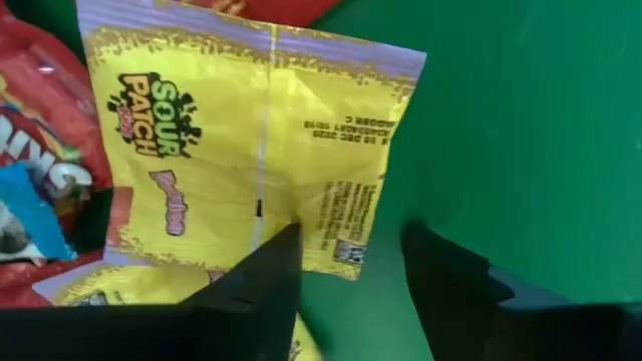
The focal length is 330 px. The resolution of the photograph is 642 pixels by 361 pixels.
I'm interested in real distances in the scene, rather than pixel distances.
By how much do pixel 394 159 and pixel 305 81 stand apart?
0.036m

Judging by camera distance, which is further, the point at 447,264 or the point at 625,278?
the point at 625,278

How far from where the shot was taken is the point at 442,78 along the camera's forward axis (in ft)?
0.295

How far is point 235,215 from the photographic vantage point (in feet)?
0.319

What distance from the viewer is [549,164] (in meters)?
0.095

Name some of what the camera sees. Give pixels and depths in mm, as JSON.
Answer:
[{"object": "yellow packet", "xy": [252, 139], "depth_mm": 87}]

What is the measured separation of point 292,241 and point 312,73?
43 millimetres

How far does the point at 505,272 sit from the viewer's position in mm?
71

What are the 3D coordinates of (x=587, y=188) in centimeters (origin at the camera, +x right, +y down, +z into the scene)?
(7.7, 0.2, 9.6)

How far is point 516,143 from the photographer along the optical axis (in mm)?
94

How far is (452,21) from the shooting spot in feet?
0.280

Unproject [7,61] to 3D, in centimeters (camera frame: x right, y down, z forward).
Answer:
(-8.7, -3.2, 8.8)

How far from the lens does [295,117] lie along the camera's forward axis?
0.084 meters

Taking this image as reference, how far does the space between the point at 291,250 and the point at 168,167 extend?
0.142ft

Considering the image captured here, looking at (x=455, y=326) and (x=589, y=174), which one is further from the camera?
(x=589, y=174)

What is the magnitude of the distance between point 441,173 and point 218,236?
0.231 feet

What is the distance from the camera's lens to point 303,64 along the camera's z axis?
80 millimetres
